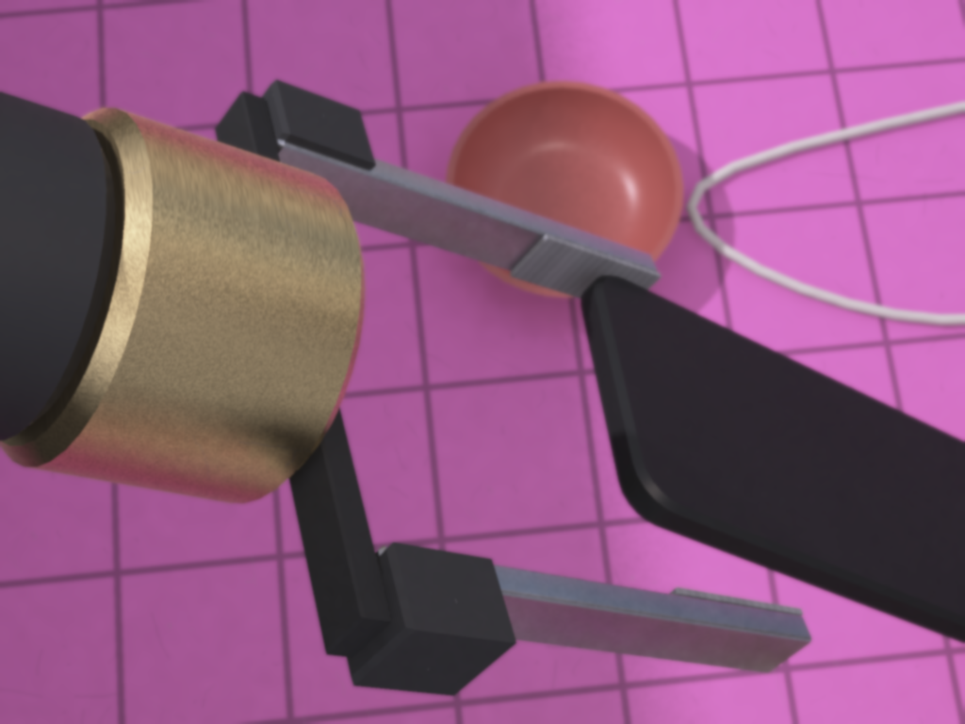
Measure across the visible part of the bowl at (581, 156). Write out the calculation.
Physical span ≈ 8.5 cm
Edges: (474, 116), (682, 194)
Span in the image = sqrt((682 - 474)^2 + (194 - 116)^2) = 222 px
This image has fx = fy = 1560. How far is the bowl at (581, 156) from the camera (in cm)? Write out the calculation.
Depth = focal length * physical span / span in the image = 1560 * 8.5 / 222 = 59.7 cm
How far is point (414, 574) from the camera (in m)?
0.248
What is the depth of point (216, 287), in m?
0.237
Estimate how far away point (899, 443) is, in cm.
39.5
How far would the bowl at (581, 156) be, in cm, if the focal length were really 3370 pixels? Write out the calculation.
Depth = focal length * physical span / span in the image = 3370 * 8.5 / 222 = 129.0 cm
